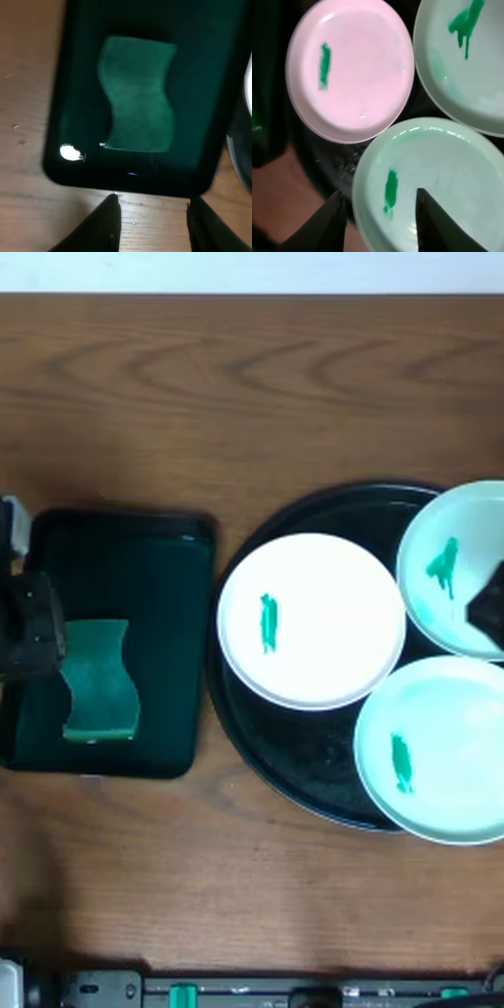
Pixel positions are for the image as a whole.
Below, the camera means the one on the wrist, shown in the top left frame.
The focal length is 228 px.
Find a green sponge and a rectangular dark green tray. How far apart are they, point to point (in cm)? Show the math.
Green sponge: at (138, 95), depth ~ 23.1 cm
Rectangular dark green tray: at (58, 105), depth ~ 24.0 cm
Gap in the image plane ~ 8.6 cm
Depth gap = 24.0 - 23.1 = 0.9 cm
Straight-line distance = sqrt(gap in the image plane**2 + depth gap**2) = sqrt(8.6**2 + 0.9**2) = 8.6 cm
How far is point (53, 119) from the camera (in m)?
0.24
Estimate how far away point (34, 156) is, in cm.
25.1
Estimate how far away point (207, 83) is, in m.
0.27
